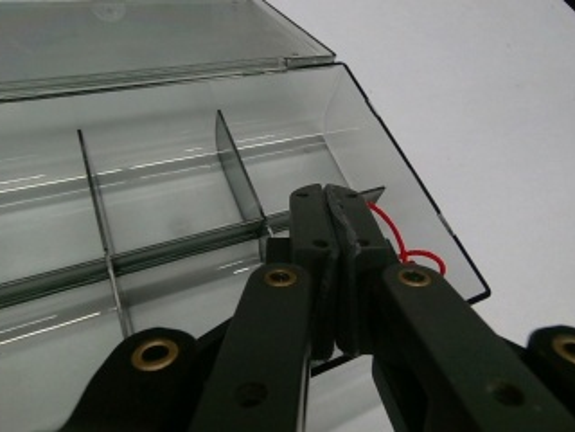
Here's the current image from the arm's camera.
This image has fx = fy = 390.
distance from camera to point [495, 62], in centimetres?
Roughly 29.5 centimetres.
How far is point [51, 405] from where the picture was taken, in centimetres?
Roughly 13.1 centimetres.
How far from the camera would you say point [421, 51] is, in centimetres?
Roughly 27.9 centimetres.
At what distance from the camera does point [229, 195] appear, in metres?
Roughly 0.186 metres.
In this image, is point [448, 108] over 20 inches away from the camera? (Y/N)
N.
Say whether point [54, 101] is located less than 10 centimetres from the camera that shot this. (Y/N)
N.
